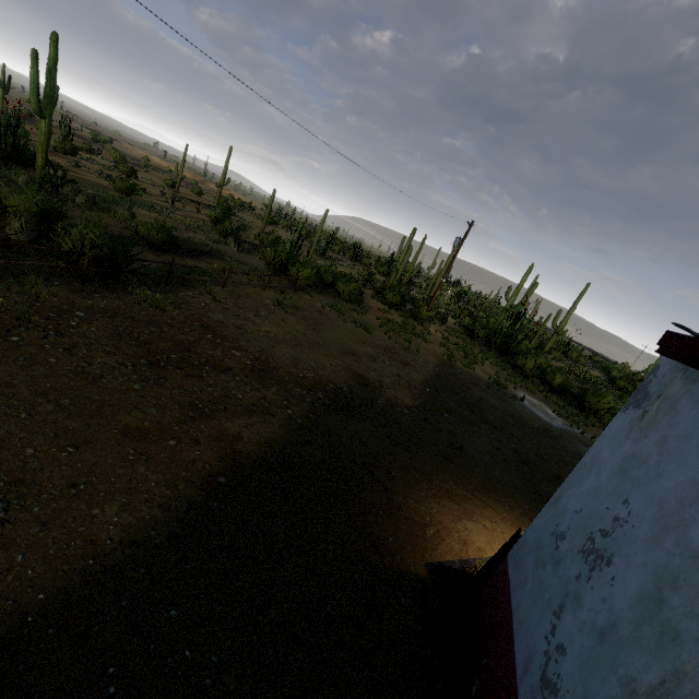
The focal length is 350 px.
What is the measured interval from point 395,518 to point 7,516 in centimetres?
497

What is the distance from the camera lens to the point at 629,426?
369 cm

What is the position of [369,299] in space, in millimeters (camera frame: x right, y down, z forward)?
(1538, -3784, 26609)

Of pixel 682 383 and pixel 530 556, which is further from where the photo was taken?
pixel 530 556

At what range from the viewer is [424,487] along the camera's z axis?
6.97m

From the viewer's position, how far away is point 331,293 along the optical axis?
2334 cm

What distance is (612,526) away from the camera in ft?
10.3

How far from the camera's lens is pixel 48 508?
3.78 metres

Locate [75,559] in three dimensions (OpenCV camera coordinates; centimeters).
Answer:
(-272, 209, 347)

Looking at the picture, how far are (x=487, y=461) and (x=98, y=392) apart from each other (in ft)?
29.6

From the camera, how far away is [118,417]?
539 centimetres

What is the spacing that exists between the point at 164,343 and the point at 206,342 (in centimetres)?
112

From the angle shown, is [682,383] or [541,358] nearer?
[682,383]

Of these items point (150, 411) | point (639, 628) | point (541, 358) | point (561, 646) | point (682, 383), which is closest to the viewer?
point (639, 628)

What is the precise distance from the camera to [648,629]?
2314 mm

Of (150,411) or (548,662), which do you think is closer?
(548,662)

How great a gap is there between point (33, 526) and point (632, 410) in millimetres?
6400

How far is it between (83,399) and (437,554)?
6.08 meters

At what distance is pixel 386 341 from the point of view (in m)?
17.8

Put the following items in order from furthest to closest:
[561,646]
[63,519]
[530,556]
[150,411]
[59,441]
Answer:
[150,411] > [59,441] > [530,556] > [63,519] > [561,646]

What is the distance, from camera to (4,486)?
378 cm

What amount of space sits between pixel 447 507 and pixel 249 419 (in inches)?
162

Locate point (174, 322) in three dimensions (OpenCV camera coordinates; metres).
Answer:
(-4.85, -0.74, 9.68)
